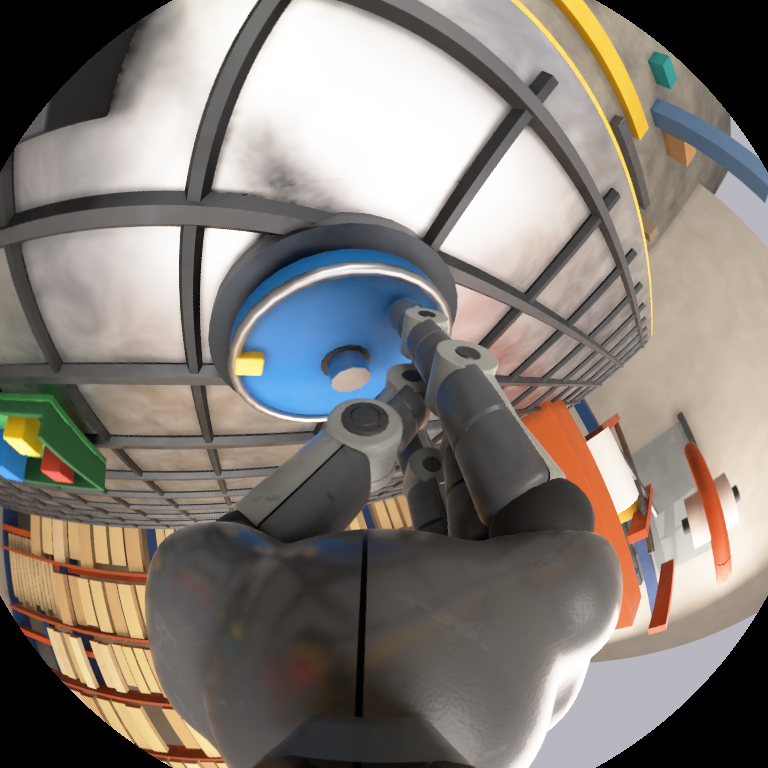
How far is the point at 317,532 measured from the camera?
0.210 feet

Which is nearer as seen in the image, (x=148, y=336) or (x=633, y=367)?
(x=148, y=336)

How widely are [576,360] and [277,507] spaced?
2.047 feet

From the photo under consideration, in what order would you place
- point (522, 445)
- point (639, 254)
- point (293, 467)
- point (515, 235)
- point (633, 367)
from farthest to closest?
point (633, 367)
point (639, 254)
point (515, 235)
point (293, 467)
point (522, 445)

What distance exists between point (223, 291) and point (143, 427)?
0.221 metres

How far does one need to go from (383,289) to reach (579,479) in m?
0.762

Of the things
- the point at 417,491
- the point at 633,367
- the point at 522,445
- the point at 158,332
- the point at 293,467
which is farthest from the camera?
the point at 633,367

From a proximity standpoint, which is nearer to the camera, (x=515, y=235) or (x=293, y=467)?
(x=293, y=467)

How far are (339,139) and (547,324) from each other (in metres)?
0.311

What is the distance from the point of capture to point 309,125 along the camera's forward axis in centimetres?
7.7

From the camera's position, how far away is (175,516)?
0.515m

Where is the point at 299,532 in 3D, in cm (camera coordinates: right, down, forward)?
(-2.3, 4.0, 6.0)

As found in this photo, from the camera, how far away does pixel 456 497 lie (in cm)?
8.1

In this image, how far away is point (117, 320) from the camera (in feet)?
0.359

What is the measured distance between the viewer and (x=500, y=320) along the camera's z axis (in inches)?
10.18

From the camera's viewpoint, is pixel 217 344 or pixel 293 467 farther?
pixel 217 344

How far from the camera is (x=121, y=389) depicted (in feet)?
0.502

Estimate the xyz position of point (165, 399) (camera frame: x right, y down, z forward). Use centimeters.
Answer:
(-20.4, 1.4, 18.8)

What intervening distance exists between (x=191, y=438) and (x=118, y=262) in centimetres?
22.1

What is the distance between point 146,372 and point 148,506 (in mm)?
552

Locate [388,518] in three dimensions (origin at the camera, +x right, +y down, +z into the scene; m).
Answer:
(0.048, 1.424, 2.553)

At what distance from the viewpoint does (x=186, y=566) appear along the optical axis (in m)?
0.028

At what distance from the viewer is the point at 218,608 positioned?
0.023m
